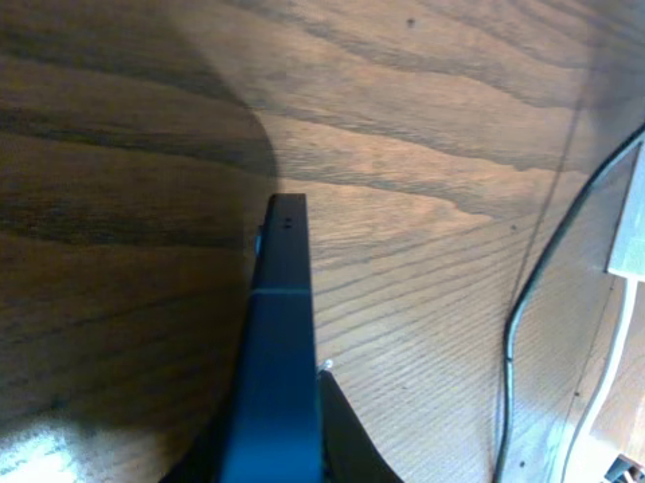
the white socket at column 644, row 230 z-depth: 0.316 m.
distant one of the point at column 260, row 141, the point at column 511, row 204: The point at column 511, row 204.
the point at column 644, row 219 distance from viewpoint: 0.315 m.
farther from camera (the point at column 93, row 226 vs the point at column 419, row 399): The point at column 419, row 399.
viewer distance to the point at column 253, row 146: 0.093 m.
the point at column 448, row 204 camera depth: 0.157 m.
